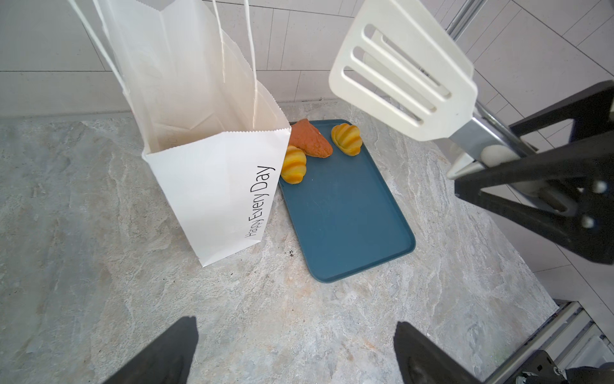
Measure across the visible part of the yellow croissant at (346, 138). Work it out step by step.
Actual size ≈ 8.2 cm
Edges: (343, 123), (351, 155)
Size in pixels = √((351 - 343)² + (155 - 123)²) = 33 px
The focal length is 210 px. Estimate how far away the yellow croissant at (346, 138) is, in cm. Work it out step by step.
Depth = focal length × actual size / size in pixels = 210 × 8.2 / 33 = 52.2 cm
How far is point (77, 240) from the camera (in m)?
0.346
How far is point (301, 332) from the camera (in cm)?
36.3
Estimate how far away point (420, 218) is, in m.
0.544
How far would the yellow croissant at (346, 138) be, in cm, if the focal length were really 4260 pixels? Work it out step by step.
Depth = focal length × actual size / size in pixels = 4260 × 8.2 / 33 = 1058.5 cm
